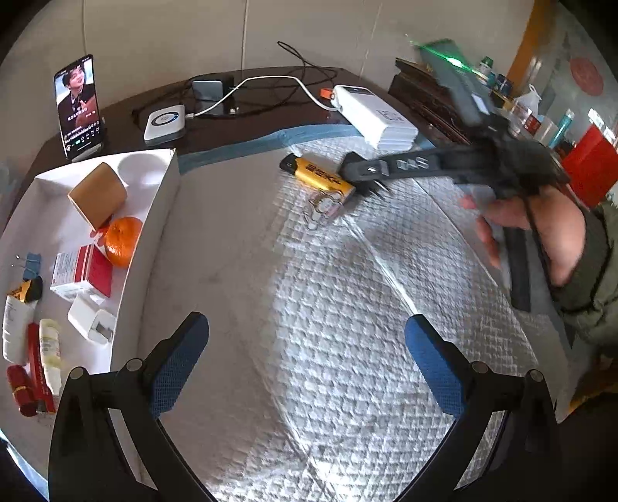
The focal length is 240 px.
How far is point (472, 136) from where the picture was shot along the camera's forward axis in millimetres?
108

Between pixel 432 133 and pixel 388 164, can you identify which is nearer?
pixel 388 164

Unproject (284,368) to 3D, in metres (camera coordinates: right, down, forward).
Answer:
(-0.014, 0.074, 0.139)

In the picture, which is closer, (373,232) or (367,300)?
(367,300)

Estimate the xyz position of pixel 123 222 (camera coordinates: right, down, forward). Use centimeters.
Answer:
(-13.9, -2.3, 14.2)

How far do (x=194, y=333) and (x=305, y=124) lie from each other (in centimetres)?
30.3

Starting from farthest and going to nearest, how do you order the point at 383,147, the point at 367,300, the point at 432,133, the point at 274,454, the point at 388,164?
the point at 432,133, the point at 383,147, the point at 367,300, the point at 388,164, the point at 274,454

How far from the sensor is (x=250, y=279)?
169mm

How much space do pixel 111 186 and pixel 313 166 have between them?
19.6 cm

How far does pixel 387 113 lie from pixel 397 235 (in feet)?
0.634

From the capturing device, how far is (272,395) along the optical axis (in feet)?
0.422

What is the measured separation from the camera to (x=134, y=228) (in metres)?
0.143

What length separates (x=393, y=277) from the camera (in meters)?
0.187

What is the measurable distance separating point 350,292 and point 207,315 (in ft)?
0.344

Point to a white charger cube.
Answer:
(92, 318)

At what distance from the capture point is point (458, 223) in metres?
0.239

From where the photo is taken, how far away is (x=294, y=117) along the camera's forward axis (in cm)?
31.1

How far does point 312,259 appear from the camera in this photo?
18.5cm
